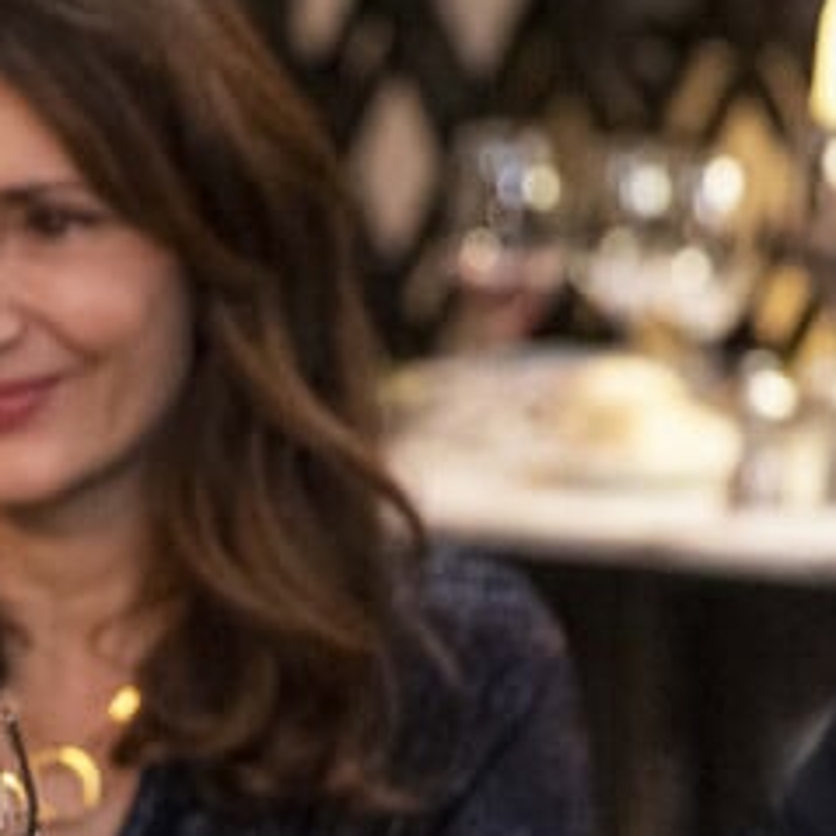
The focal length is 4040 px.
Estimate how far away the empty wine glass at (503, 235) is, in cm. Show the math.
Edge pixels: (510, 124), (510, 344)
True size ≈ 24.2 cm
Apparent size = 344 − 124 = 220 px
Distance from the camera = focal length × true size ÷ apparent size = 4040 × 24.2 ÷ 220 = 444.4 cm
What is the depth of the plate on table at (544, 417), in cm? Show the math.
Edge pixels: (392, 408), (737, 424)
True size ≈ 35.2 cm
Apparent size = √((737 − 392)² + (424 − 408)²) = 345 px
Distance from the camera = focal length × true size ÷ apparent size = 4040 × 35.2 ÷ 345 = 412.2 cm
